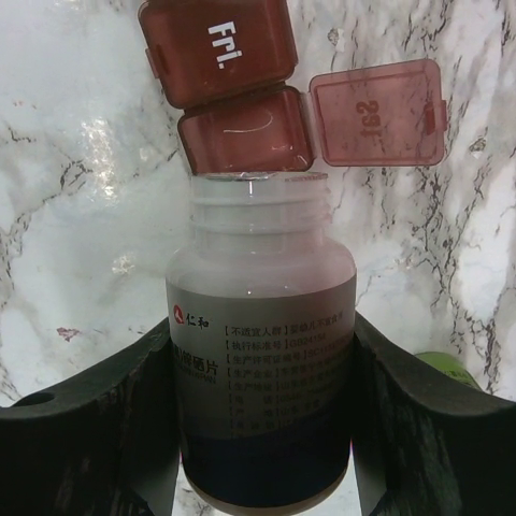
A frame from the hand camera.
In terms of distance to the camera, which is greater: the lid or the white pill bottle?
The lid
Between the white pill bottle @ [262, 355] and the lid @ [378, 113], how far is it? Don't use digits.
Seven centimetres
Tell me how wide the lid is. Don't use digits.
Four centimetres
